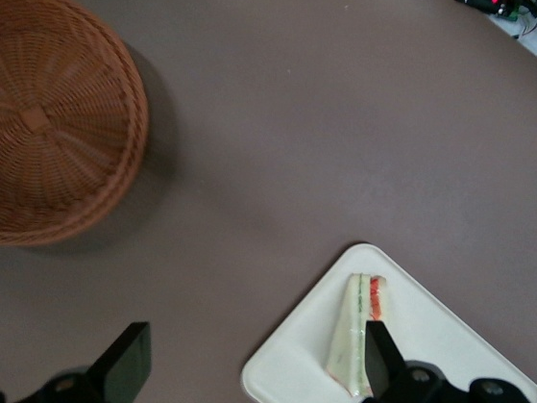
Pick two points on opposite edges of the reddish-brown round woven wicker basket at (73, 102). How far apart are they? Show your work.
Actual span ≈ 26.2 cm
Opposite edges: (73, 3), (73, 234)
Span in pixels = 234 - 3 = 231 px
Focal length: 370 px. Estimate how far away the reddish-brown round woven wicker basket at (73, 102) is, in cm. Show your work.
Depth = focal length * actual span / span in pixels = 370 * 26.2 / 231 = 42.0 cm
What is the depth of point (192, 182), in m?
0.49
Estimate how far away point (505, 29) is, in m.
0.51
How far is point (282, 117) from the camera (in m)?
0.49
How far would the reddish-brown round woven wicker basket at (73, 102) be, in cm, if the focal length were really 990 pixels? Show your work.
Depth = focal length * actual span / span in pixels = 990 * 26.2 / 231 = 112.3 cm
